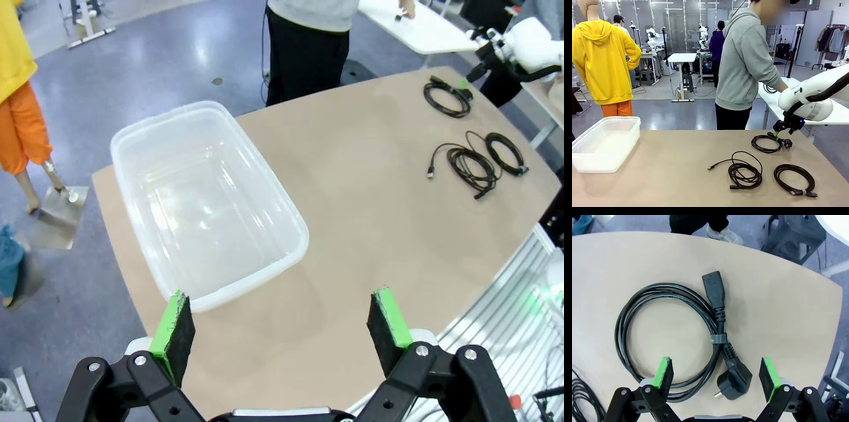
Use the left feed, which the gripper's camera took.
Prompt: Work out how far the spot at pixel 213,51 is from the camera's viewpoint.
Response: Close to 2.299 m.

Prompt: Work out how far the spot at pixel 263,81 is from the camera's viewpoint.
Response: Close to 2.136 m.

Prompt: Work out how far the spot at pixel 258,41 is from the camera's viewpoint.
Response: Close to 2.426 m.

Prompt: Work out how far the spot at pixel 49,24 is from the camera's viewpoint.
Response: Close to 2.261 m.

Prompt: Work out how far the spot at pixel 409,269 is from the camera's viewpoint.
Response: Close to 0.547 m.

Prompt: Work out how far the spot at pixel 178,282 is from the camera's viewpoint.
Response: Close to 0.470 m.

